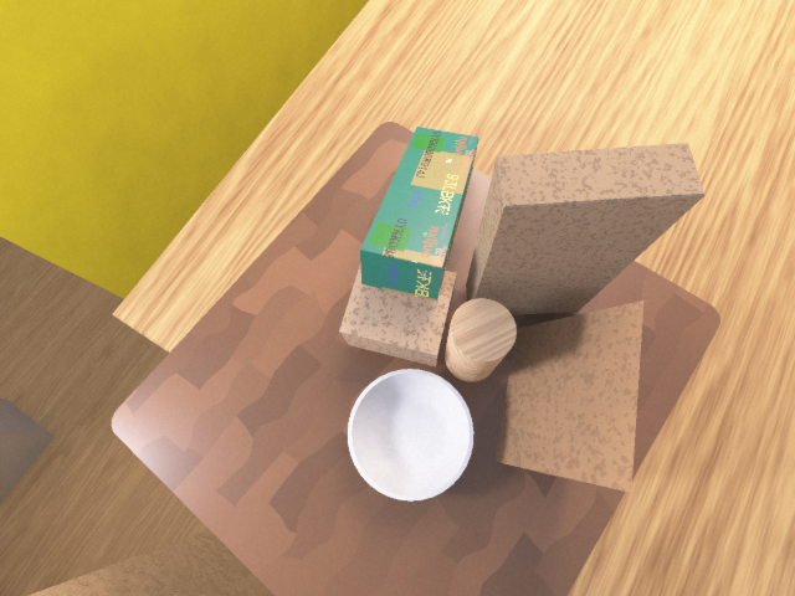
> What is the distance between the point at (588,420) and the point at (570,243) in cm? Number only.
10.7
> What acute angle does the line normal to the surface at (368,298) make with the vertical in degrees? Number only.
0
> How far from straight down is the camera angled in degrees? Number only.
20
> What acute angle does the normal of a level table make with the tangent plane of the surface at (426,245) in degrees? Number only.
70
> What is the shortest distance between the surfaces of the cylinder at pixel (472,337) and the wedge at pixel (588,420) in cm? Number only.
1.2
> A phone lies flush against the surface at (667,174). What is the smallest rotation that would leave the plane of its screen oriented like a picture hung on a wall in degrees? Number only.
90
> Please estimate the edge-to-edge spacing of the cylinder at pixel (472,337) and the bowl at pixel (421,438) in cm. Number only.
1.1
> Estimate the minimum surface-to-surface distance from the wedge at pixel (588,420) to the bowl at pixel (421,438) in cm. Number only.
2.8
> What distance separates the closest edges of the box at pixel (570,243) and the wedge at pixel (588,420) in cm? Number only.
1.1
